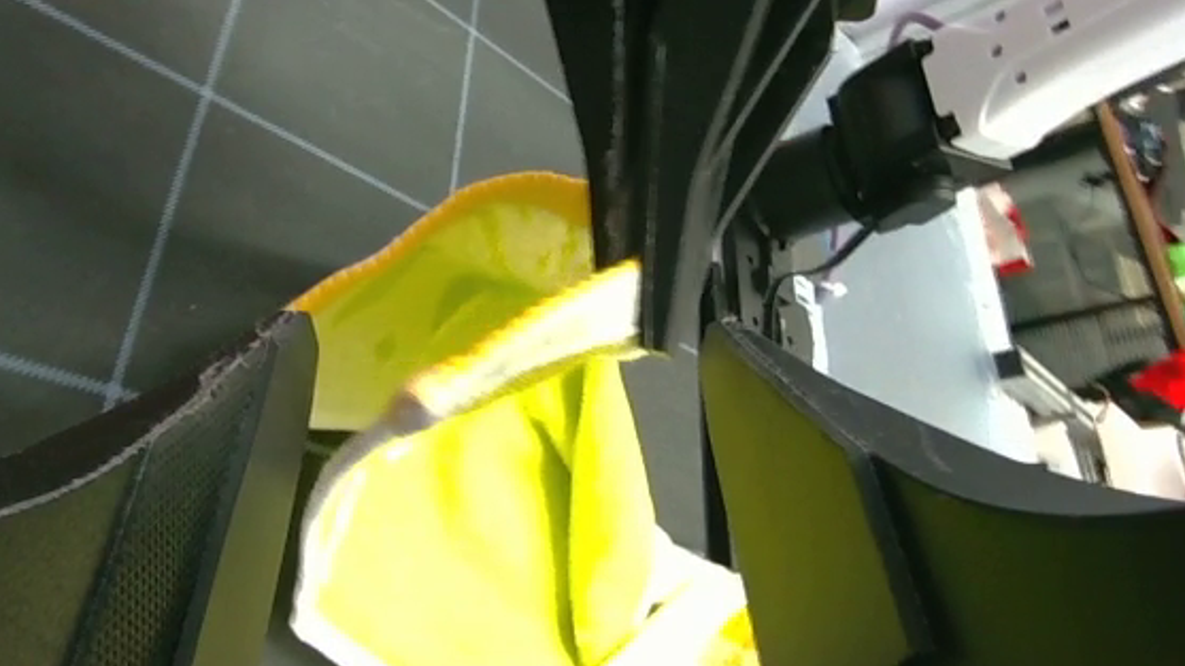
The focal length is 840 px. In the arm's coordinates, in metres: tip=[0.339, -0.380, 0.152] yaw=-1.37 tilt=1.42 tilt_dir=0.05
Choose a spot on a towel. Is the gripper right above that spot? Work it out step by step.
Towel: pixel (492, 577)
Spot straight below the gripper: (506, 332)
Gap right in the picture ≈ 0.112 m
Gap up in the picture ≈ -0.026 m
Picture right, in the arm's axes = (cos(yaw), sin(yaw)) = (cos(-1.37), sin(-1.37)) = (0.199, -0.980)
Picture up, in the arm's axes = (-sin(yaw), cos(yaw)) = (0.980, 0.199)
Move = gap right * picture right + gap up * picture up = 0.112 * (0.199, -0.980) + (-0.026) * (0.980, 0.199) = (-0.003, -0.115) m
Goal = tip + move = (0.339, -0.380) + (-0.003, -0.115) = (0.336, -0.495) m
Distance to move = sqrt((-0.003)^2 + (-0.115)^2) = 0.115 m
Lined up (within 0.02 m)? 0.115 >= 0.02, so no
